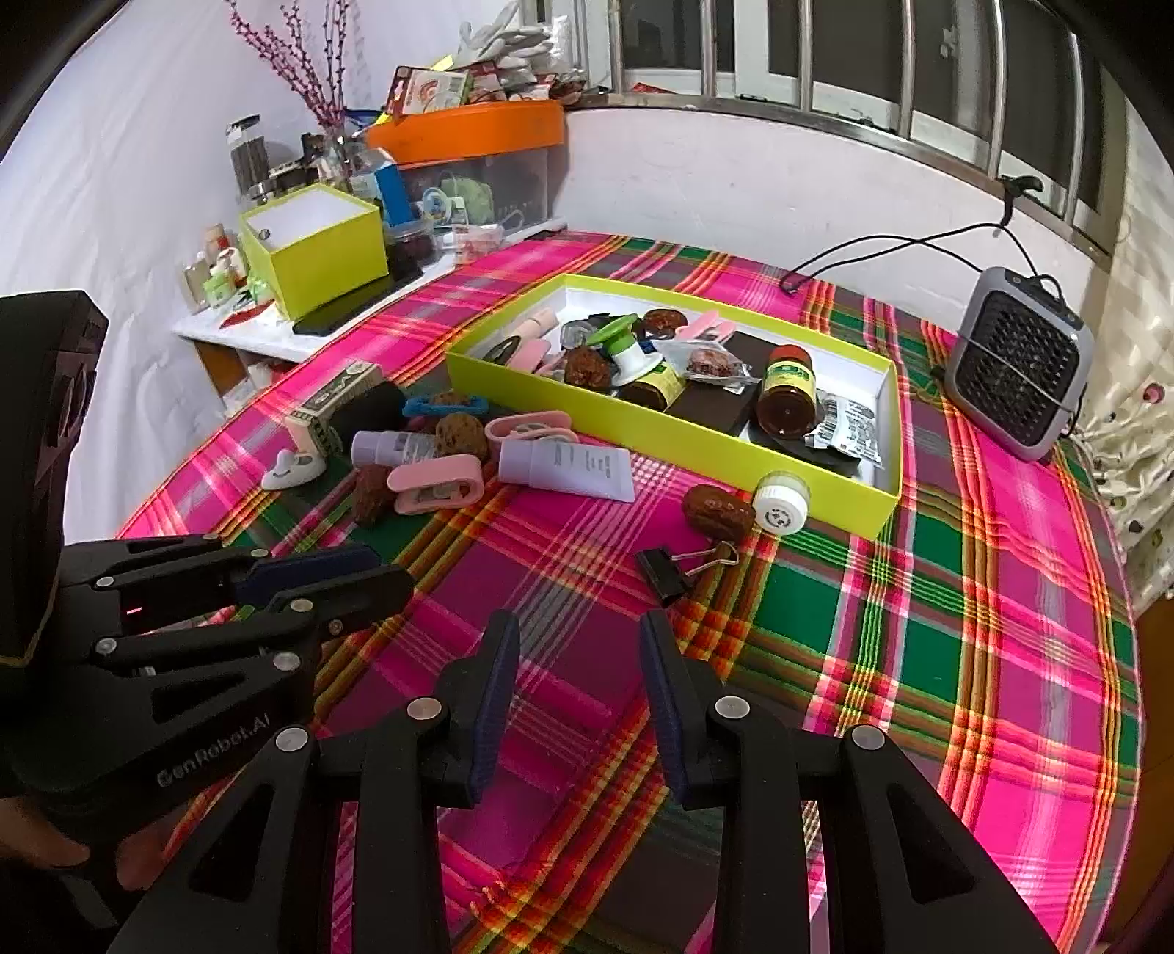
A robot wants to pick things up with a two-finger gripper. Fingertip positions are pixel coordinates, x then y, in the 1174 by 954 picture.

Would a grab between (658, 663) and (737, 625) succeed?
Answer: No

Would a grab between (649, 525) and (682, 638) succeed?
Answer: Yes

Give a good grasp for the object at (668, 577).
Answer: [[613, 580], [708, 575]]

